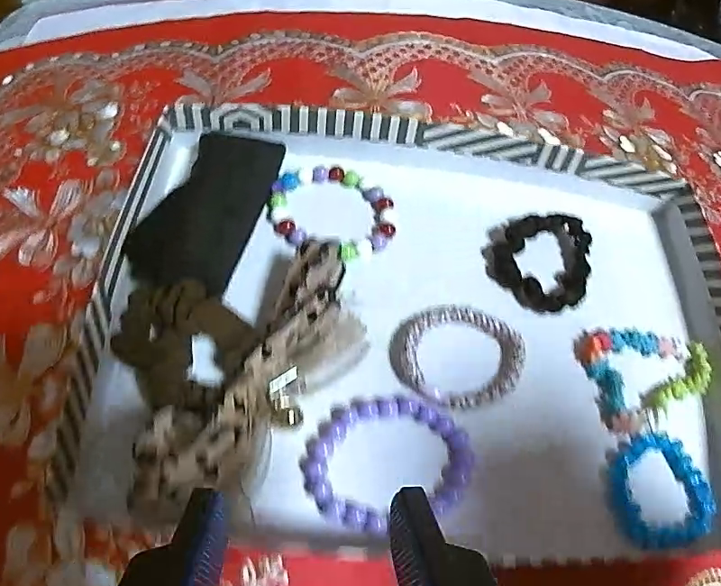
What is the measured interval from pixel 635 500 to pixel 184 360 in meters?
0.223

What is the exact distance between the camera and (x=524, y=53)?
43.6cm

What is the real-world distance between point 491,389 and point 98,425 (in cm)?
18.4

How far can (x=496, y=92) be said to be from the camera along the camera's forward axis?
1.296 feet

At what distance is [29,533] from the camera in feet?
0.643

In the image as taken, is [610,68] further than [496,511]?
Yes

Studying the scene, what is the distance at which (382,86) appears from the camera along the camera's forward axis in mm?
382

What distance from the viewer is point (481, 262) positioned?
0.979 ft

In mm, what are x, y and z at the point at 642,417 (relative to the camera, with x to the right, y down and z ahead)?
(148, 60, 258)

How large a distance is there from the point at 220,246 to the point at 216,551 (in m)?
0.169

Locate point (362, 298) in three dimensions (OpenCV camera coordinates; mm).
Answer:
(1, 3, 276)

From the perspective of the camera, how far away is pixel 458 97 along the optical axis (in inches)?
15.14

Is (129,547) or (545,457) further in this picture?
(545,457)

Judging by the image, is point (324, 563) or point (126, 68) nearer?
point (324, 563)

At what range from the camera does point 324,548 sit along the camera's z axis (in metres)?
0.205

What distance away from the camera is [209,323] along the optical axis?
235 mm

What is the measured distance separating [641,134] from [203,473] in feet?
1.334
